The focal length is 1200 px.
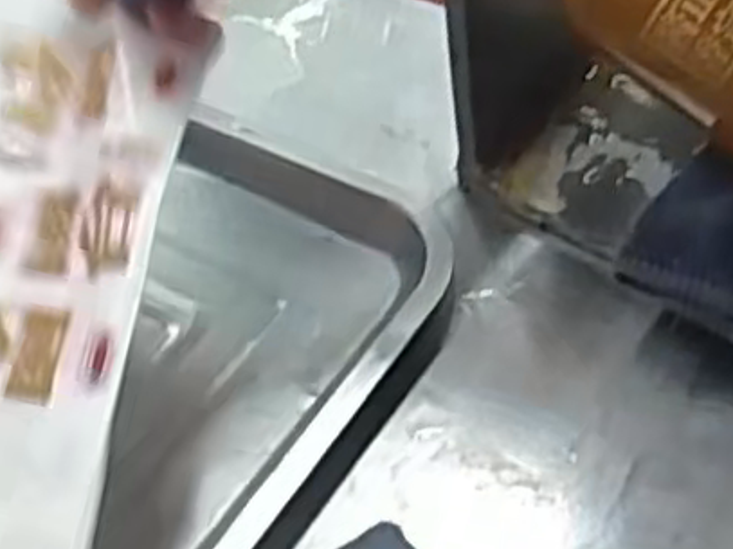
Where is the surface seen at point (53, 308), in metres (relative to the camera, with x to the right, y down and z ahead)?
(-0.104, 0.011, 0.400)

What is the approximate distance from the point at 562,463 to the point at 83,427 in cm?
16.6

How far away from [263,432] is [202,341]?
54 millimetres

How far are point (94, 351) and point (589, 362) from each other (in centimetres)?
18.3

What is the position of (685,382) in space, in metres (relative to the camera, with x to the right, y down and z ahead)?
(0.117, 0.040, 0.437)

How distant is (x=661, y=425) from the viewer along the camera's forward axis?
1.403 ft

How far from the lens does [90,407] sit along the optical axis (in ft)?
1.228

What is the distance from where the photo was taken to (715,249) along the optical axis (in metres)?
0.414

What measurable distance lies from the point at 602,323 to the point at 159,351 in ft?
0.568

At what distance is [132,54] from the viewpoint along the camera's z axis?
40.1 centimetres

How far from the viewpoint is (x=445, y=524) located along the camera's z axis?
0.408 metres

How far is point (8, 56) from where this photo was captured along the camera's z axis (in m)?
0.438

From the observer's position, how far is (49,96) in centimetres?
43.3

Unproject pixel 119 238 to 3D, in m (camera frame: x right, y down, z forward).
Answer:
(-0.079, -0.012, 0.386)

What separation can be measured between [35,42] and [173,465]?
0.164 m

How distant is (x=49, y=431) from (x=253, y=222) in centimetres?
15.4

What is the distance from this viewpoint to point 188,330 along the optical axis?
47.6 centimetres

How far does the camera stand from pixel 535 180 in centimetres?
49.6
